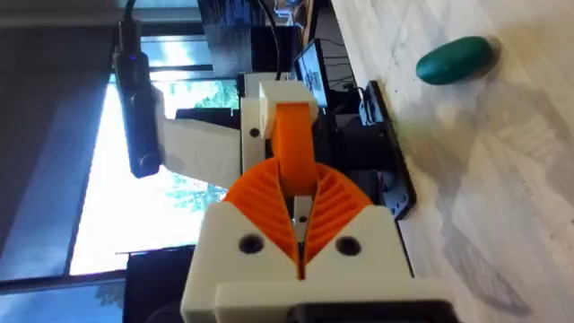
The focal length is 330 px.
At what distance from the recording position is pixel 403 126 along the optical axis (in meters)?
0.409

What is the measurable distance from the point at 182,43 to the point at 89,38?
2.774 ft

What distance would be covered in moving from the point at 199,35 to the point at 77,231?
2036 millimetres

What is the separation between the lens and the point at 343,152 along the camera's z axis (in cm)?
42.5

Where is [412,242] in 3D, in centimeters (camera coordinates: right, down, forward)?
(15.2, 10.7, 41.0)

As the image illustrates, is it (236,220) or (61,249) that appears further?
(61,249)

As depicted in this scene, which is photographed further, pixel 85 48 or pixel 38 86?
pixel 85 48

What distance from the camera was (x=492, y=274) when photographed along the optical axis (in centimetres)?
26.9

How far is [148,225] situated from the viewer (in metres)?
2.442

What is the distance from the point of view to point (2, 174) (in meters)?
2.367

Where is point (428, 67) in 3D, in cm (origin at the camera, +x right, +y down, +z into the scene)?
(12.1, -7.9, 28.9)

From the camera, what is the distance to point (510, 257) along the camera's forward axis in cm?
24.8

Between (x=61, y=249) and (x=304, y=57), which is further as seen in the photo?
(x=61, y=249)

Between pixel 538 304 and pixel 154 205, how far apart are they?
2.612m

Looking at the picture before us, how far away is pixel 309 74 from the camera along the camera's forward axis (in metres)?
0.915

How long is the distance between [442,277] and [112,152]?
2813 millimetres

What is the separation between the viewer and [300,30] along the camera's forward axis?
165.2 cm
